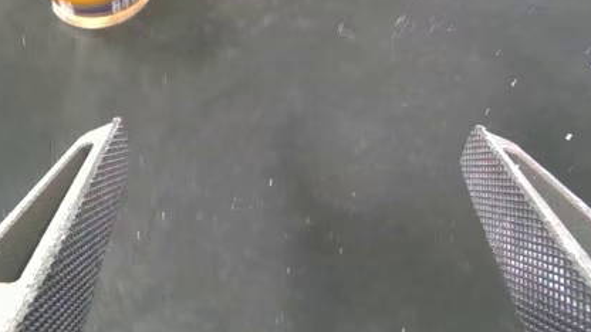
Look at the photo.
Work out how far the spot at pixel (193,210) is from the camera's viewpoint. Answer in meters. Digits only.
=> 0.212
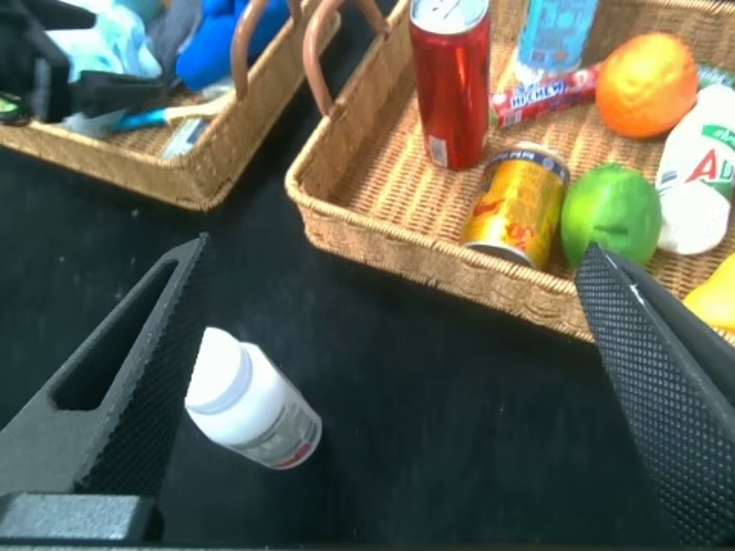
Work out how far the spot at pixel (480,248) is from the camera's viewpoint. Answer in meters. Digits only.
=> 0.354
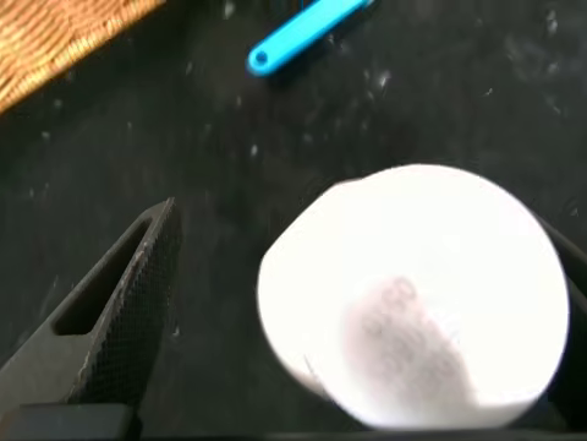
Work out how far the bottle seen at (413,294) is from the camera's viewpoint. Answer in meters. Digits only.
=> 0.064
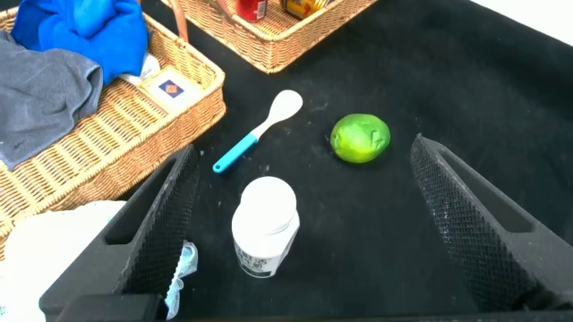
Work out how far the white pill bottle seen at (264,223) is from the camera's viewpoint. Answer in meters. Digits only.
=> 0.203
